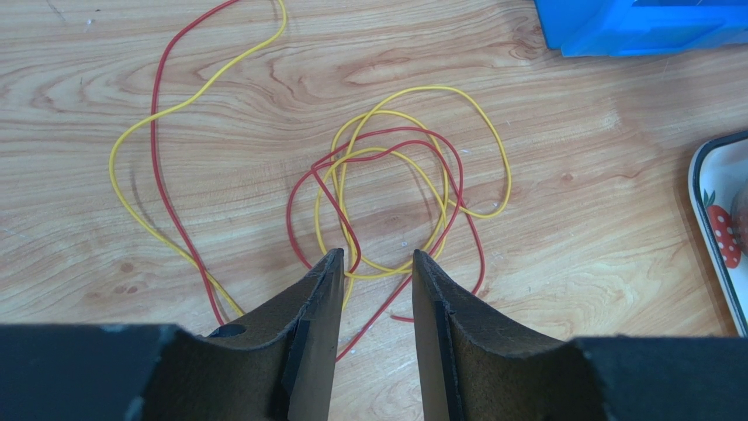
<question>As the image shows it, is the white strawberry tray at (717, 173) left or right of the blue plastic bin at (591, 27)?</question>
<answer>right</answer>
<question>The direction from the blue plastic bin at (591, 27) to the white strawberry tray at (717, 173) in the image: down or up?</question>
<answer>down</answer>
<question>fingertips past the blue plastic bin at (591, 27) after moving the gripper 30 centimetres forward? Write 1 for yes and 0 for no.</question>
<answer>1</answer>
